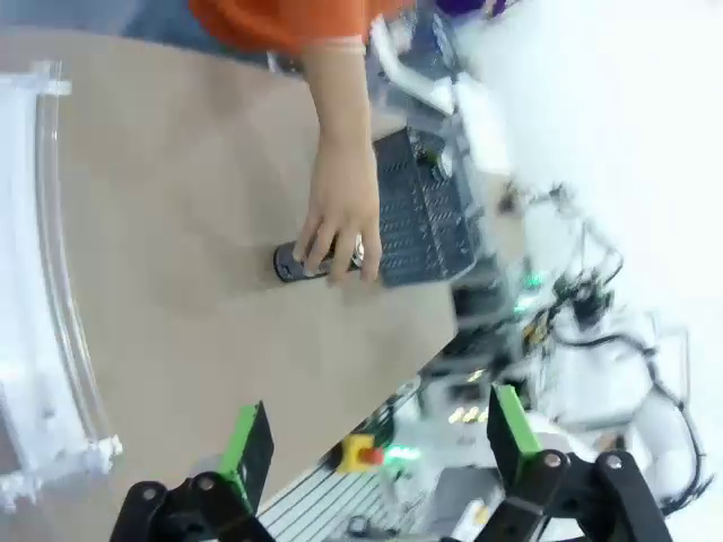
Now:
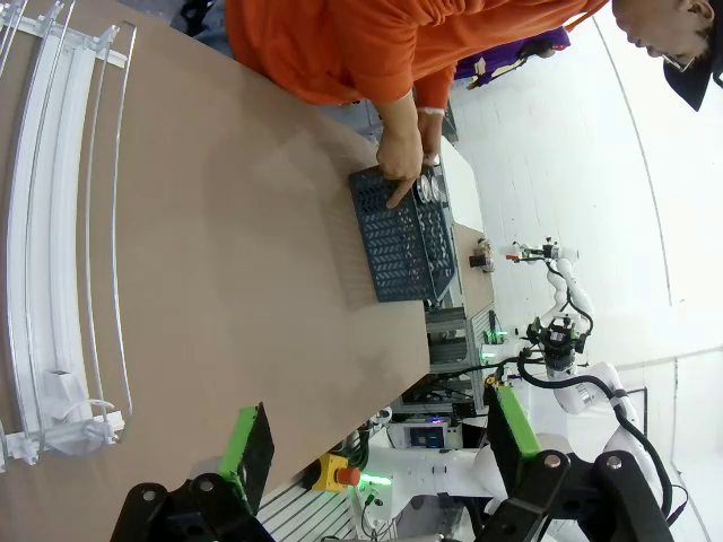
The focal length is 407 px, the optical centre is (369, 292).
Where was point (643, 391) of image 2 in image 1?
[685, 335]
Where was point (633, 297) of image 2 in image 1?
[669, 235]
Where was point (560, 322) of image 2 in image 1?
[588, 277]
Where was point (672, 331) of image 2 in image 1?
[710, 269]
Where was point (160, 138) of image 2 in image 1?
[118, 156]
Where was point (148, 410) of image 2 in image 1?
[141, 432]
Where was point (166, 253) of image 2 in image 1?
[139, 274]
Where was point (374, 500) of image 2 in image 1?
[403, 475]
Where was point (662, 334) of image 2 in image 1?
[700, 273]
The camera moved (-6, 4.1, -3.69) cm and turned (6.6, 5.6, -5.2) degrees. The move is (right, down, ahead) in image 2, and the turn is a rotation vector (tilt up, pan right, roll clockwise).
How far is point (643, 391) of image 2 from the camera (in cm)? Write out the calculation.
In image 1: (685, 335)
Lens distortion: too large to triangulate
Depth ~ 366.4 cm
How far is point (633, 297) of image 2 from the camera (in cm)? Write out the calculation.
In image 1: (669, 235)
Lens distortion: too large to triangulate
Depth ~ 379.5 cm
